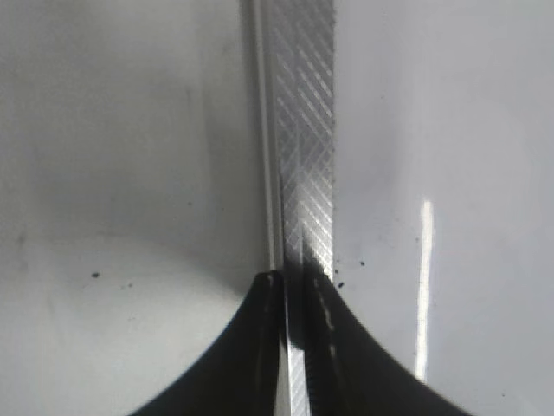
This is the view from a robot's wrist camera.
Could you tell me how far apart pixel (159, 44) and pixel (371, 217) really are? That's roughly 72 millimetres.
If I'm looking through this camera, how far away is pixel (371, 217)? It's roughly 123 millimetres from the lens.
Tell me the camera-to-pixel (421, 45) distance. Depth: 112 millimetres.
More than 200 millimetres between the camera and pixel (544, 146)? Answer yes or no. no
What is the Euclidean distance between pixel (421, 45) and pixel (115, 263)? 96 millimetres
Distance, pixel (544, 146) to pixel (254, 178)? About 92 millimetres apart.
